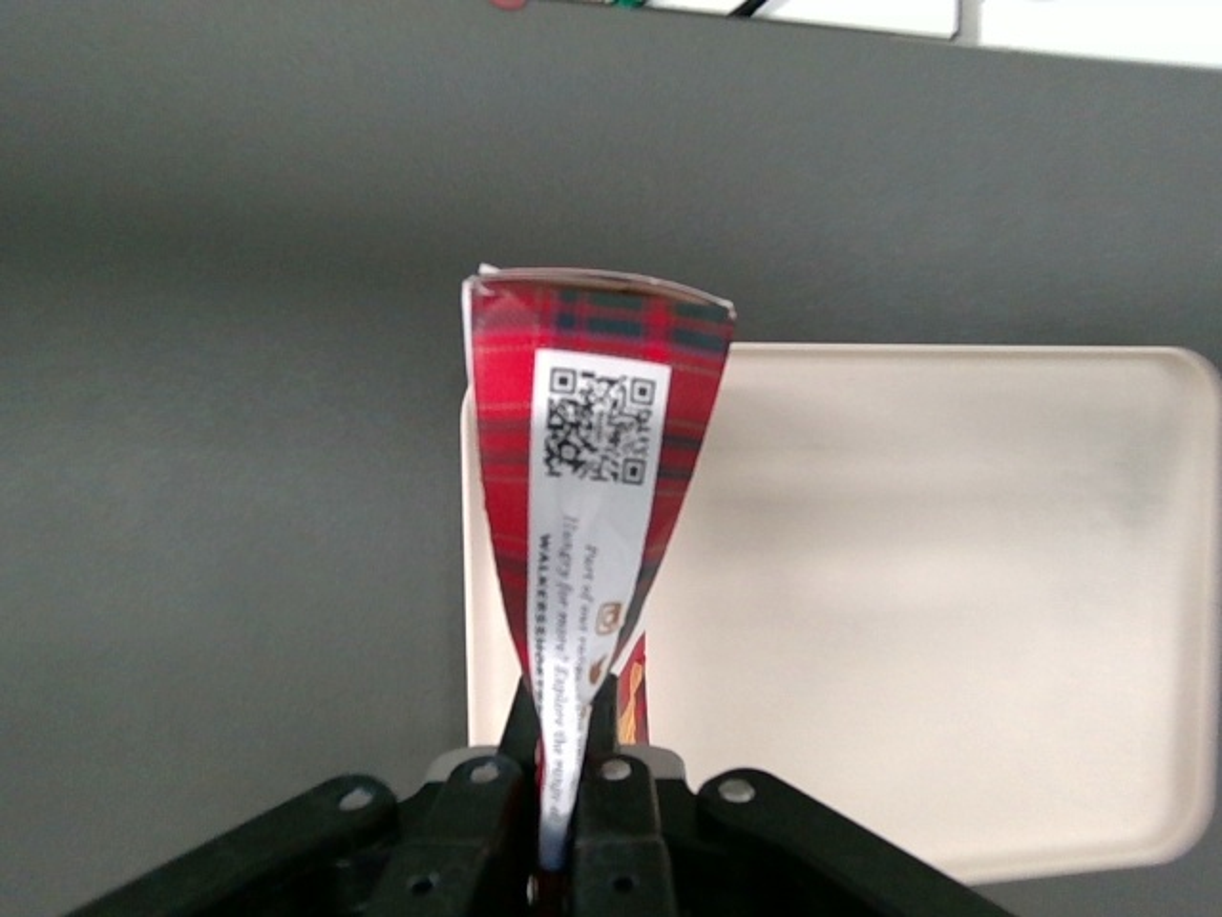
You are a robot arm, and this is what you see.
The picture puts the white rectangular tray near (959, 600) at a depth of 14 inches.
